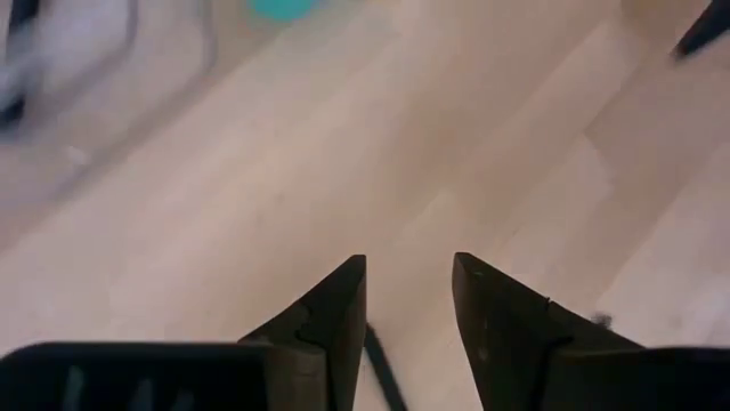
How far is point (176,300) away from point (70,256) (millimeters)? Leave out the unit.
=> 58
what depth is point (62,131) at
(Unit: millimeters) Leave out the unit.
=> 194
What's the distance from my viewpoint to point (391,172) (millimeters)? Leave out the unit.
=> 242
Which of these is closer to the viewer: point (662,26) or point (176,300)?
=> point (176,300)
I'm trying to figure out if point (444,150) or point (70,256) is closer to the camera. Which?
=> point (70,256)
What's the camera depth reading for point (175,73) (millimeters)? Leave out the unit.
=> 211
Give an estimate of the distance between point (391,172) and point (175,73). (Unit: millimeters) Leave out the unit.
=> 141
